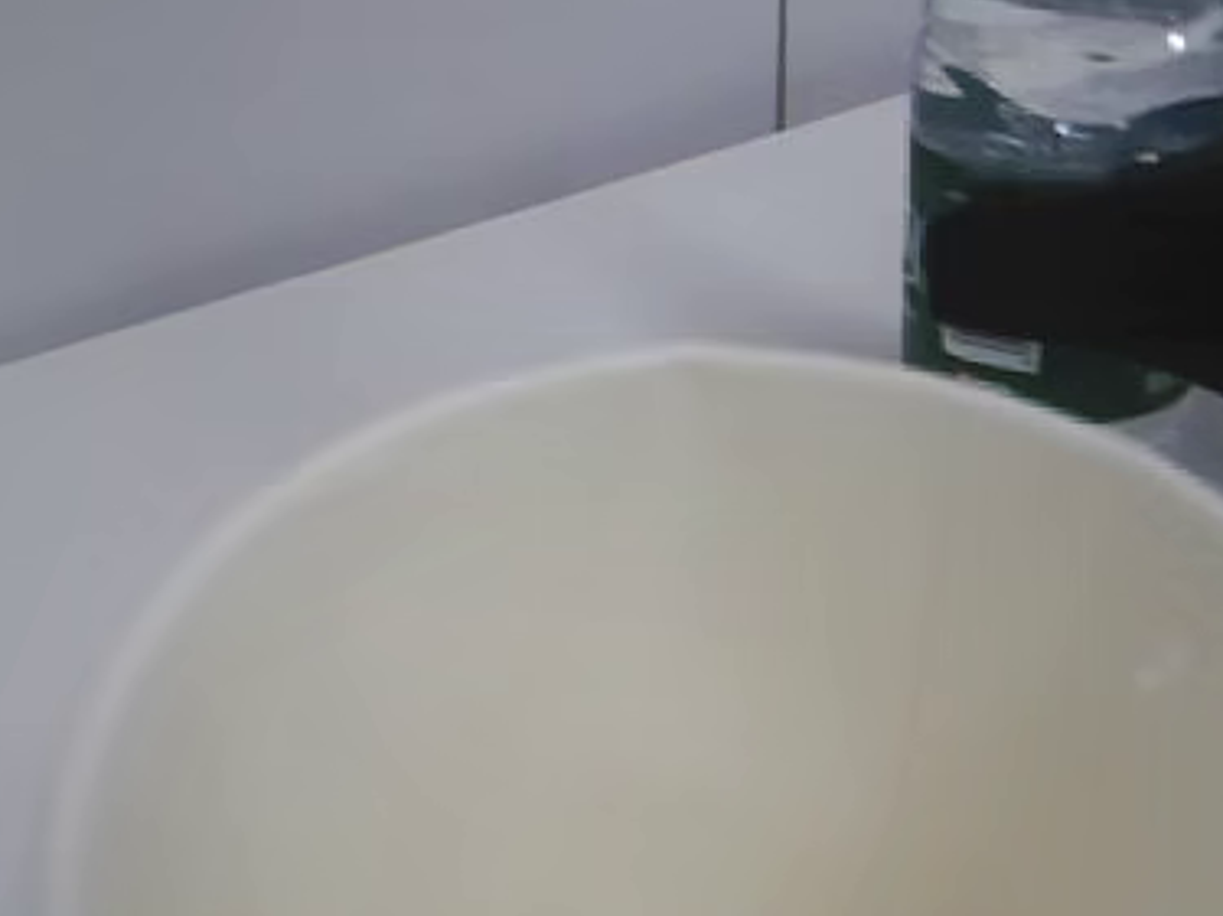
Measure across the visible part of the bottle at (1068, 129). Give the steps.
Actual size ~ 5.4 cm
Edge pixels: (912, 105), (1189, 148)
Size in pixels = sqrt((1189 - 912)**2 + (148 - 105)**2) = 280 px
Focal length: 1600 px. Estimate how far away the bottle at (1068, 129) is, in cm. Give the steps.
Distance from the camera = focal length * actual size / size in pixels = 1600 * 5.4 / 280 = 30.9 cm
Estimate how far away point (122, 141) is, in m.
0.404
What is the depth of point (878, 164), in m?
0.497
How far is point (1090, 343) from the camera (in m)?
0.306
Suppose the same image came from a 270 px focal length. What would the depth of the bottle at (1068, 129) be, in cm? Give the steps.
Distance from the camera = focal length * actual size / size in pixels = 270 * 5.4 / 280 = 5.2 cm
